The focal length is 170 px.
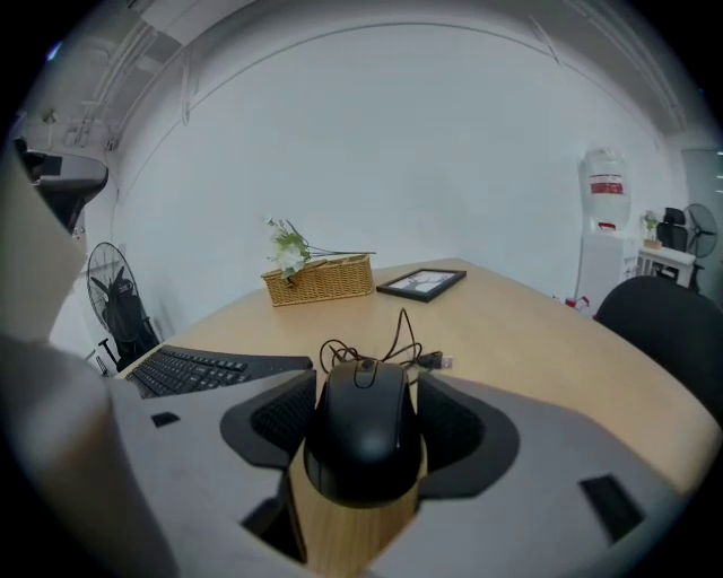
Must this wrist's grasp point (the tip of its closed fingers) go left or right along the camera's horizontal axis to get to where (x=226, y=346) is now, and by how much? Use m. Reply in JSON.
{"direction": "left", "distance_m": 0.277}

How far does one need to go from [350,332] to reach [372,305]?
101 mm

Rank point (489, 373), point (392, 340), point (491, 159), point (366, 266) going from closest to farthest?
point (489, 373), point (392, 340), point (366, 266), point (491, 159)

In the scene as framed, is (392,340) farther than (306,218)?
No

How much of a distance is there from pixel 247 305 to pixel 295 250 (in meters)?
0.333

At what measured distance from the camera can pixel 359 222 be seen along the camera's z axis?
67.5 centimetres

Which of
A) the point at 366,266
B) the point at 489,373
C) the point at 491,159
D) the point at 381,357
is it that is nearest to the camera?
the point at 489,373

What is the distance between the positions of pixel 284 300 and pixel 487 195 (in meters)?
0.867

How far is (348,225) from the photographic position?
0.682m

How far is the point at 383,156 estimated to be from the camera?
581 mm

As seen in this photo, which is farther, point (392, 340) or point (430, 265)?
point (430, 265)

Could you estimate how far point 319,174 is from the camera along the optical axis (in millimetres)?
627

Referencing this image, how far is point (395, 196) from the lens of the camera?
2.059ft

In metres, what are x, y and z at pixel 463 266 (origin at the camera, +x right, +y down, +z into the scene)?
(0.322, -0.073, 0.510)

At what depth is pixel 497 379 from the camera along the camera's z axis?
0.132 metres

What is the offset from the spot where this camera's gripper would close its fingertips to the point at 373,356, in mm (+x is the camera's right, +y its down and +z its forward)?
(18, 33, 104)

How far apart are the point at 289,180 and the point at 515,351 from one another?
899 millimetres

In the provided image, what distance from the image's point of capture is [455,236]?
2.115ft

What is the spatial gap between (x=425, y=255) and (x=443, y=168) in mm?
370

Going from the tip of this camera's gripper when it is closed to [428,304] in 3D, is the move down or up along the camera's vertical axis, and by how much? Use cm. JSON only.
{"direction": "up", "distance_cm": 2.4}

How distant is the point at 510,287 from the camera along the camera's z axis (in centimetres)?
30.7

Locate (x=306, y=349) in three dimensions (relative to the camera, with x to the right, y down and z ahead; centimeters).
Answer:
(-9.0, 9.2, 24.7)

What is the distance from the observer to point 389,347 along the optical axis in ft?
0.727

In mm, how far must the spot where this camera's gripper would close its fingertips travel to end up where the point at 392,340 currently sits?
137

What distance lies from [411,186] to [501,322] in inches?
23.84

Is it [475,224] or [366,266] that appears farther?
[475,224]

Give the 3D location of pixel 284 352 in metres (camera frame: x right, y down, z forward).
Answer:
(-0.127, 0.100, 0.245)
